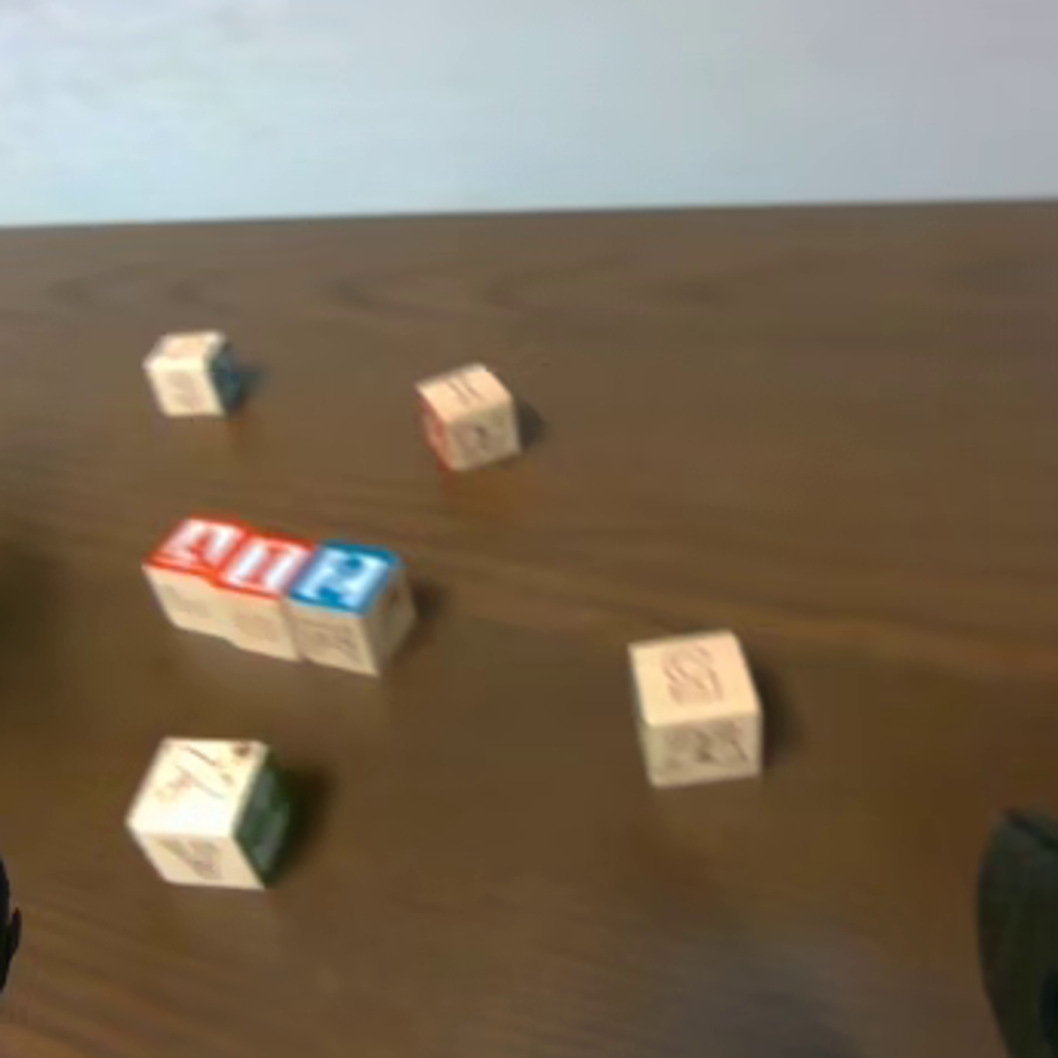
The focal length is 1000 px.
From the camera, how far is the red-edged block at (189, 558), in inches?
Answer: 13.8
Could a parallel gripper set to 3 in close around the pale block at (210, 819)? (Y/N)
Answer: Y.
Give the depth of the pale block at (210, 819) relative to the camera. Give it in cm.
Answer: 26.3
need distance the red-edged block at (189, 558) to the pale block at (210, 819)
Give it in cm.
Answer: 11.4
